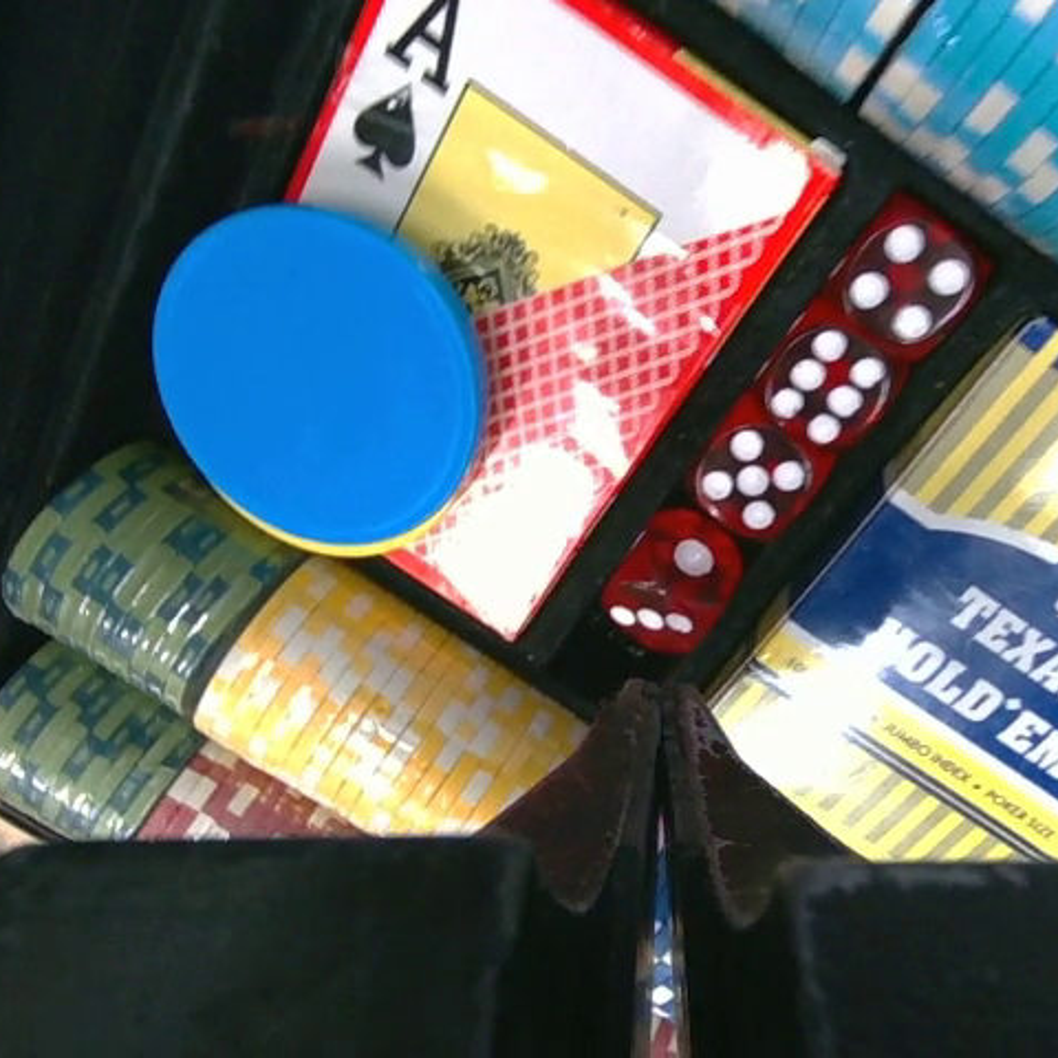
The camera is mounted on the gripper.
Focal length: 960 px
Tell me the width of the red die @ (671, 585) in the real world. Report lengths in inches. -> 0.7 in
